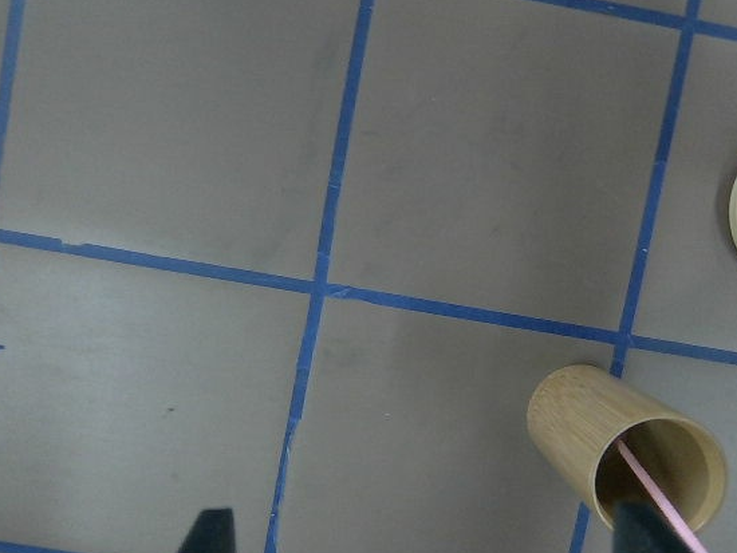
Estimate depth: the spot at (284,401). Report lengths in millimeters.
It's 474 millimeters away.
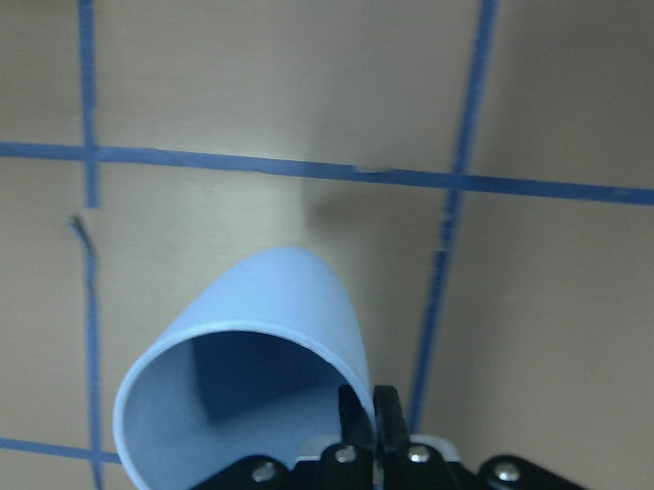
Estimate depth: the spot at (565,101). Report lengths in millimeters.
It's 304 millimeters away.
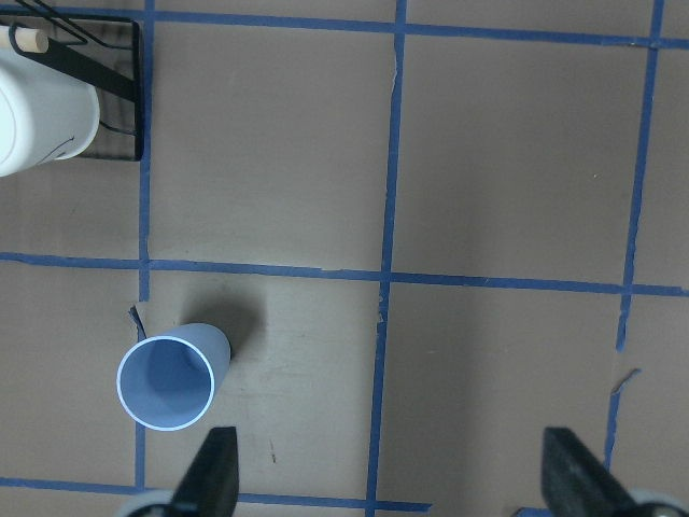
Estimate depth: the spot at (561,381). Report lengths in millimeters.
It's 507 millimeters away.
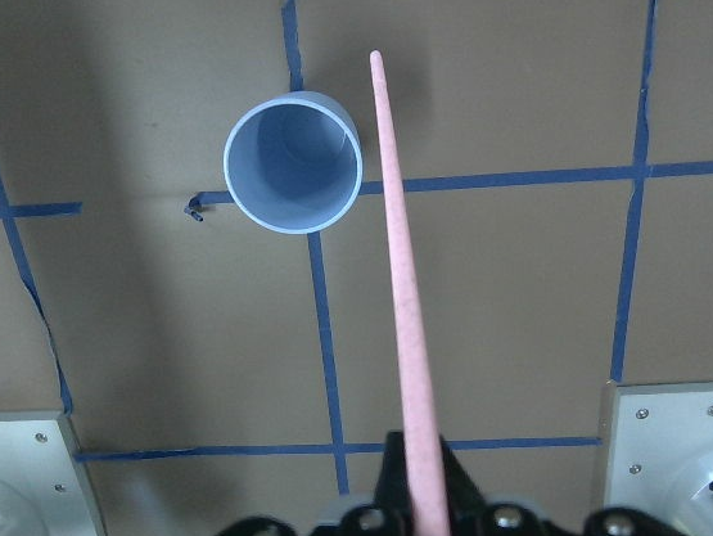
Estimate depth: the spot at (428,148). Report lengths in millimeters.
It's 434 millimeters away.
